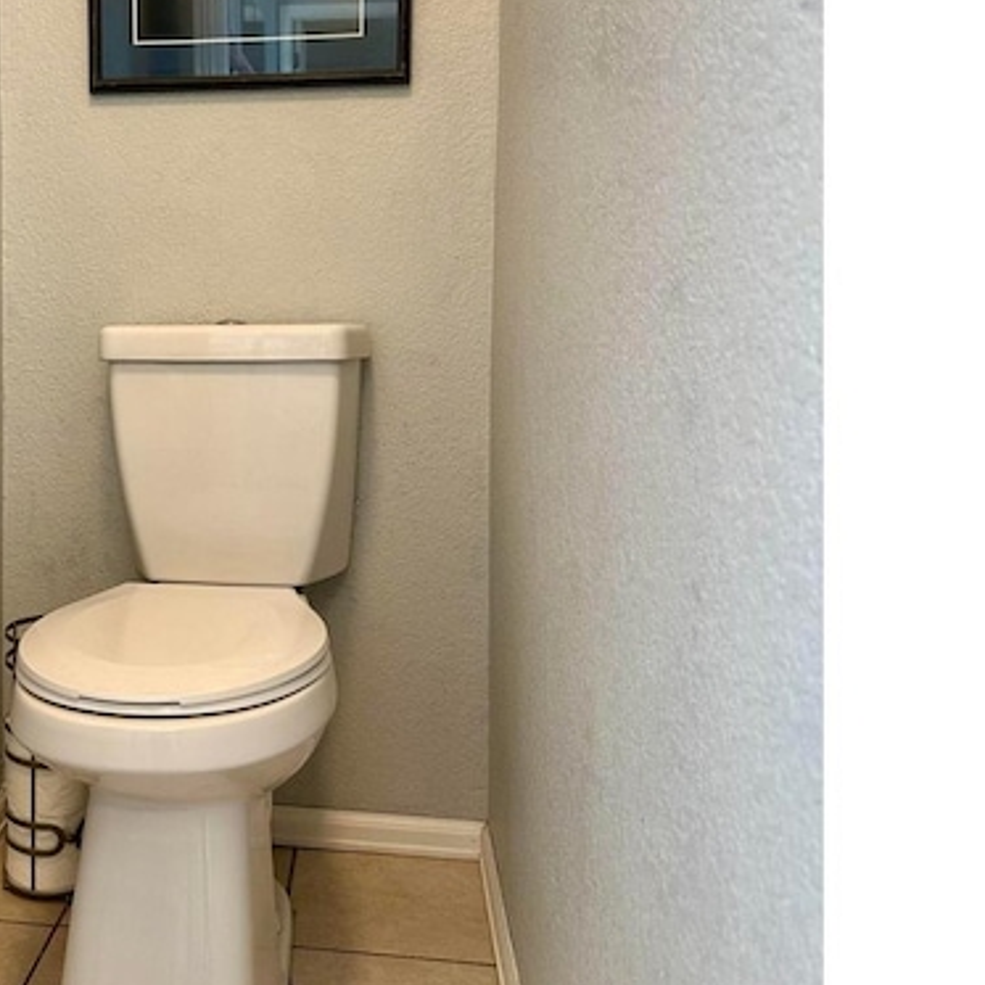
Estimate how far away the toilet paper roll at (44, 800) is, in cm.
140.3
